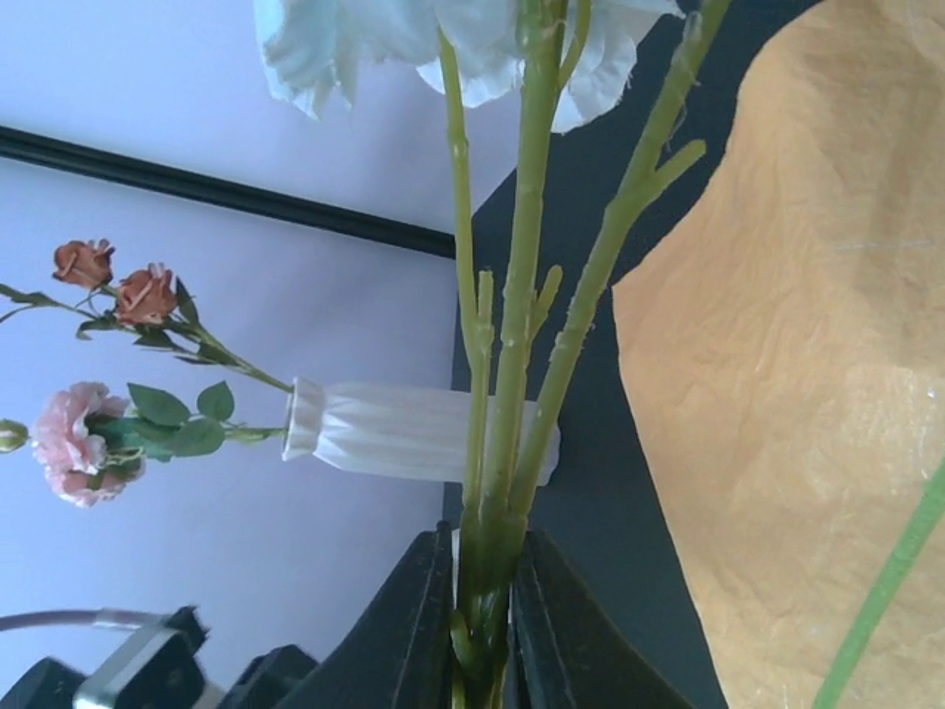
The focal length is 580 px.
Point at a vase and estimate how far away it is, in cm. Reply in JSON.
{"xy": [375, 429], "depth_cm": 46.9}
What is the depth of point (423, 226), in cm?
91.3
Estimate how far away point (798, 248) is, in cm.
29.2
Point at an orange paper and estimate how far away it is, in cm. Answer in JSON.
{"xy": [783, 321], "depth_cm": 30.4}
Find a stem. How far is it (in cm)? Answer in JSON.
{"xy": [930, 508], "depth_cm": 24.2}
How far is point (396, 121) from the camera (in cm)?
66.3
